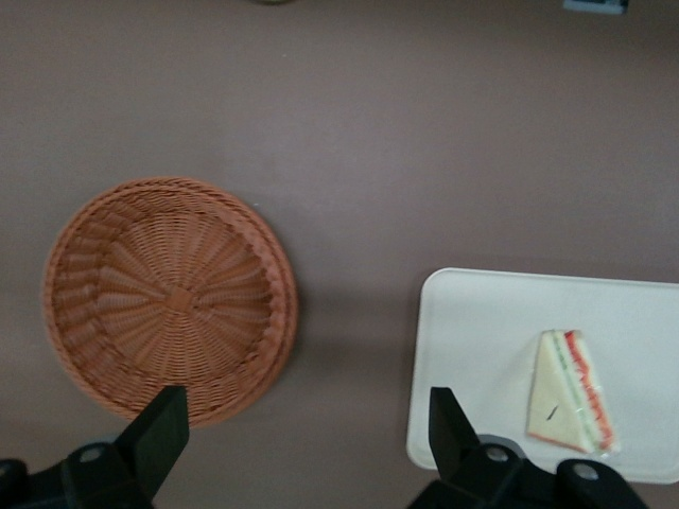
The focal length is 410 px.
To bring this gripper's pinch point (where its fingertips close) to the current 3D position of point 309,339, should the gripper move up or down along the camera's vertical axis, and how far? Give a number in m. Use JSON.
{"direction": "down", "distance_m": 0.049}

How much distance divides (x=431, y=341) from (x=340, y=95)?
32.6 cm

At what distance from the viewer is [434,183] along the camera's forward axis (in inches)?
20.03

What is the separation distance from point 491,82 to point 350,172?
20.3cm

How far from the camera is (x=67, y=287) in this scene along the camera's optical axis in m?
0.48

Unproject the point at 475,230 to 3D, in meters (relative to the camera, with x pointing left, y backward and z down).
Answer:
(-0.167, -0.514, -0.037)

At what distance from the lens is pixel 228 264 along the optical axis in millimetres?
501

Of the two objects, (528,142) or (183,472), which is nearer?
(528,142)

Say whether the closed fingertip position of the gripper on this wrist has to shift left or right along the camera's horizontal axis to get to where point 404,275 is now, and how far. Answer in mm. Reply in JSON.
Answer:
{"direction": "right", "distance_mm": 91}

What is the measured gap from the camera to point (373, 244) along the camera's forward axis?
51.5cm

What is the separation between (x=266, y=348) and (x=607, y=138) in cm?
49.1

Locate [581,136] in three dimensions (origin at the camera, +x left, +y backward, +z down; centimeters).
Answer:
(-29.6, -50.5, -15.3)

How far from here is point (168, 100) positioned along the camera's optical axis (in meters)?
0.50

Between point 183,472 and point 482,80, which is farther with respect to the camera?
point 183,472

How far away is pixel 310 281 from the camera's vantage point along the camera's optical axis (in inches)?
20.41

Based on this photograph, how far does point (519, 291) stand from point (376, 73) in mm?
324

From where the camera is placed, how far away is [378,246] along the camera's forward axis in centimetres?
51.6

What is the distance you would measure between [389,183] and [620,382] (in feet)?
1.30

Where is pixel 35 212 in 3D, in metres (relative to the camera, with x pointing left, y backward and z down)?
(0.382, -0.508, -0.059)

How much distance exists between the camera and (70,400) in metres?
0.53

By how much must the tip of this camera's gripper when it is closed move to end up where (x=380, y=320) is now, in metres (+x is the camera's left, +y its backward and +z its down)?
(-0.060, -0.361, 0.025)

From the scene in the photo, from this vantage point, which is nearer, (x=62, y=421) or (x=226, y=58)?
(x=226, y=58)

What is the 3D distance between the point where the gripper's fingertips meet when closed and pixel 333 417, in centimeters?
40.2

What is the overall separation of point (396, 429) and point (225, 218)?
0.35 meters

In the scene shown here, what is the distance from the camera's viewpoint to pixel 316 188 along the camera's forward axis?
508mm
